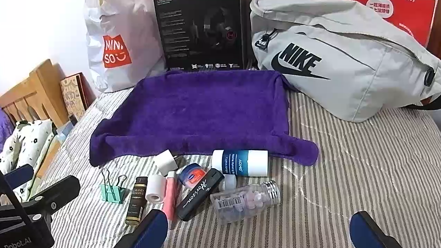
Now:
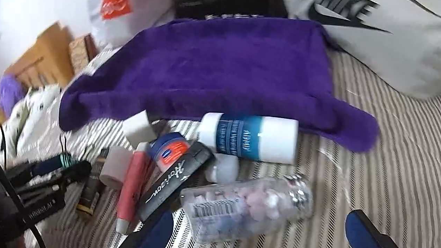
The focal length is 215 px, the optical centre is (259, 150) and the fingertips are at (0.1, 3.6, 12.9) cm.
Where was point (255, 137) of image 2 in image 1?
[244, 163]
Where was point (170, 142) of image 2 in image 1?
[192, 170]
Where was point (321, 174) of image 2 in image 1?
[285, 180]
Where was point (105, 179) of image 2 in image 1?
[150, 197]
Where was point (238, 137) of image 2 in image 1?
[235, 163]
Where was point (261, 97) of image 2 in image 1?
[245, 138]
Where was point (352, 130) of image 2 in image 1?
[302, 153]
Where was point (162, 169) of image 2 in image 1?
[190, 186]
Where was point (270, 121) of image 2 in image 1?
[252, 152]
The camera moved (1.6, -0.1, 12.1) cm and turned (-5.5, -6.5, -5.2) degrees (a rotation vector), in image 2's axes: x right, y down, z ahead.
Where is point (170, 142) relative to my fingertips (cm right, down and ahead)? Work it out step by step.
In image 1: (192, 170)
Lens distortion: small
Corrected for the turn = (192, 170) rotated by (5.5, 6.5, 5.2) degrees = (218, 144)
Shift in x = 218 - 170 = 48 px
Pixels from centre = 218 - 259 = -41 px
Depth = (focal length × move right - pixels from centre × move ahead) / shift = (215 × 1.6 - (-41) × 12.1) / 48 = (344 - (-496.1)) / 48 = 840.1 / 48 = 17.5 cm
Right of the camera ≈ -7.7 cm
Down from the camera ≈ -0.7 cm
From the fingertips = (right, down, depth) - fingertips = (-7.7, -0.7, 17.5) - (0.1, 3.6, 12.9) = (-7.8, -4.3, 4.6) cm
Between the fingers? no
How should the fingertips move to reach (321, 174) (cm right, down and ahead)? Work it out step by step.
In image 1: (285, 180)
Lens distortion: too large to triangulate
Depth ≈ 16.6 cm
Right of the camera ≈ 5.0 cm
Down from the camera ≈ 1.9 cm
From the fingertips = (right, down, depth) - fingertips = (5.0, 1.9, 16.6) - (0.1, 3.6, 12.9) = (4.9, -1.7, 3.7) cm
Between the fingers? no
